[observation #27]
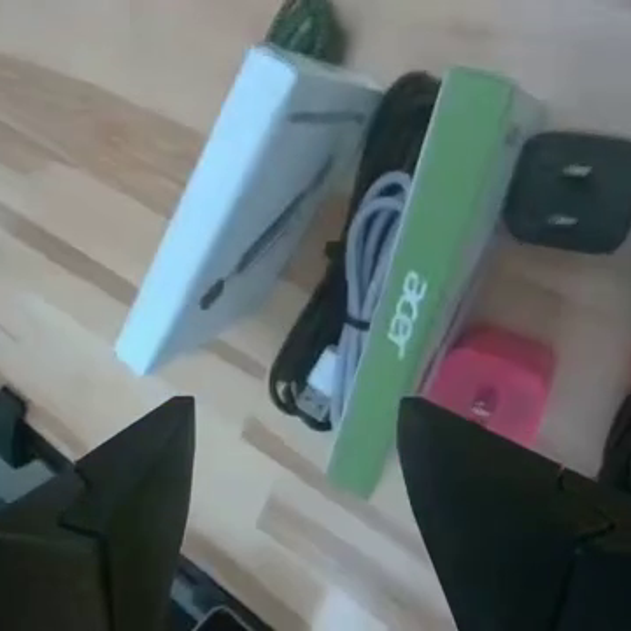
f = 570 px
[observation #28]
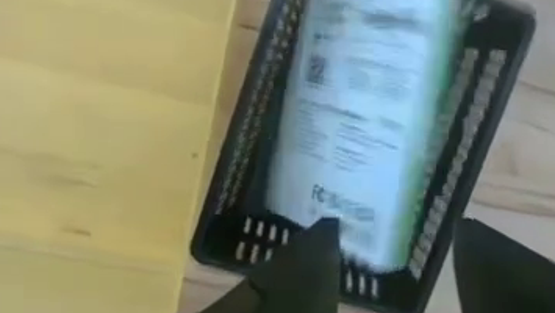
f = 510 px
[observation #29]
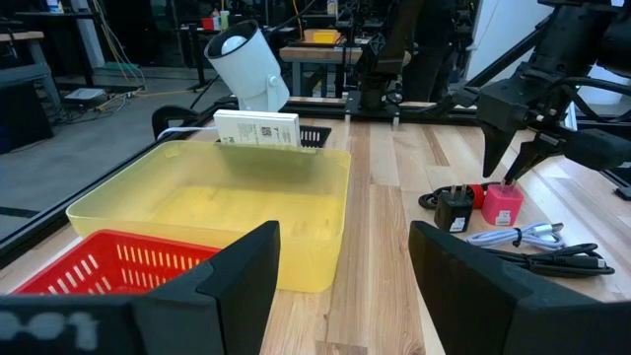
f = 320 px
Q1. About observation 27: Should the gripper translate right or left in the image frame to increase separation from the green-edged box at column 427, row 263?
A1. Left

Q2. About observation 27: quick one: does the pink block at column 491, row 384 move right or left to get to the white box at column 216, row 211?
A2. Left

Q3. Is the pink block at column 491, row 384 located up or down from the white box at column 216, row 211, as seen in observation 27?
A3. Down

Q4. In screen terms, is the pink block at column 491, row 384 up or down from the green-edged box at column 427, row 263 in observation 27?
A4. Down

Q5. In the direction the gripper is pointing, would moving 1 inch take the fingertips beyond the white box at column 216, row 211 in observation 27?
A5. No

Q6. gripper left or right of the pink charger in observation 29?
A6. Left

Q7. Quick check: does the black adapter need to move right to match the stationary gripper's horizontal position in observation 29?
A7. No

